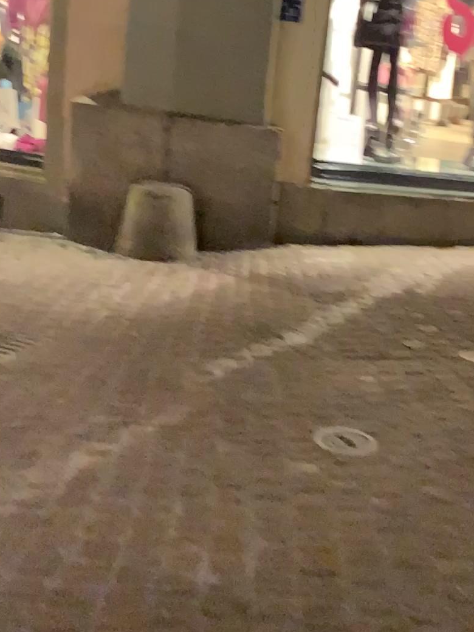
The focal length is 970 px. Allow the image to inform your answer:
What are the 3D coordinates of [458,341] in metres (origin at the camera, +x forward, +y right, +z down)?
(4.16, 0.96, 0.11)

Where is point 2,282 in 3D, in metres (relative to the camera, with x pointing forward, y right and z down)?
(4.85, -1.15, -0.16)

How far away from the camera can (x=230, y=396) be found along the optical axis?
3.42 meters

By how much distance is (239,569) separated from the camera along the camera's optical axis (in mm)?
2252

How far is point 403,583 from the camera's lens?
7.25 ft

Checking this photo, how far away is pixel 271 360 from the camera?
384 cm

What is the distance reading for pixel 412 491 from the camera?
2.70 m

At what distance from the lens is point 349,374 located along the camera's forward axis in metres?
3.71

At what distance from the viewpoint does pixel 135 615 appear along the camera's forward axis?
204 cm

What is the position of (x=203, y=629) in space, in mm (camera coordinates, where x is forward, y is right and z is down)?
(2001, -69, 645)

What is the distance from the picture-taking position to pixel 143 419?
125 inches

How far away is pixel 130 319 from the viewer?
171 inches
